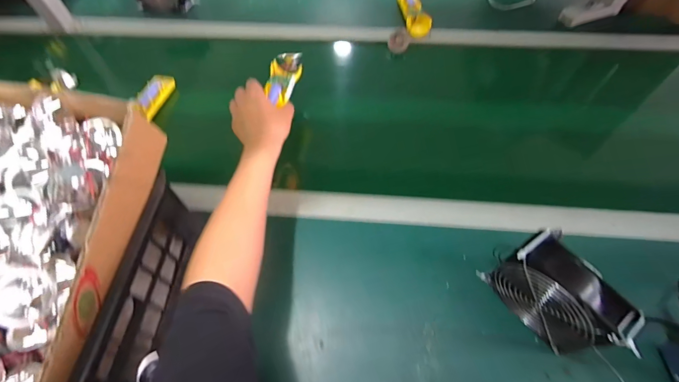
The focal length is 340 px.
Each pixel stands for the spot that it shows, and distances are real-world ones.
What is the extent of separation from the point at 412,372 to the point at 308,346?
132 millimetres

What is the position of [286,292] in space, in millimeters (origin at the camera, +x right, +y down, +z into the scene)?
(-74, 140, 467)

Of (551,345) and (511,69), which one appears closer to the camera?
(551,345)

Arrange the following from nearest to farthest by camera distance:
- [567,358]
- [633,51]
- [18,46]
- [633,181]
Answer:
1. [567,358]
2. [633,51]
3. [18,46]
4. [633,181]

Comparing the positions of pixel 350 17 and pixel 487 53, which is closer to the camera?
pixel 350 17

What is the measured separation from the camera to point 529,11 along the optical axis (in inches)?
34.29

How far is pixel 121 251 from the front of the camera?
1.154 feet

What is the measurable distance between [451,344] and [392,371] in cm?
8.2

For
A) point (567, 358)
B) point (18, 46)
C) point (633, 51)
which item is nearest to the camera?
point (567, 358)

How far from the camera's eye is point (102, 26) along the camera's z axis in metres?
0.81

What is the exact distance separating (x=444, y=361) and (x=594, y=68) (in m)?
0.88

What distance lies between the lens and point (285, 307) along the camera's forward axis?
457 mm

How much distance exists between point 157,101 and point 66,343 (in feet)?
1.59

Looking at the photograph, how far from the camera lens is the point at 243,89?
0.51 meters

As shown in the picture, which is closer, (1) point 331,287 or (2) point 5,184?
(2) point 5,184

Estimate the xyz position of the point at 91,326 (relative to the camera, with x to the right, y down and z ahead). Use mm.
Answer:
(-232, 127, 317)

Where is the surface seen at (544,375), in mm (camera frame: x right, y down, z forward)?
(246, 221, 405)

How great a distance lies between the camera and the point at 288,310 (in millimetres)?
455

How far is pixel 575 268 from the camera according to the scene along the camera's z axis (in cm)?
35.4

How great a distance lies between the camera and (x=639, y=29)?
725 millimetres

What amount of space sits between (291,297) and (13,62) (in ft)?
3.34

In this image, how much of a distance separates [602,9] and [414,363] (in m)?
0.84

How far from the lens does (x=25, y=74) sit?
89.7cm
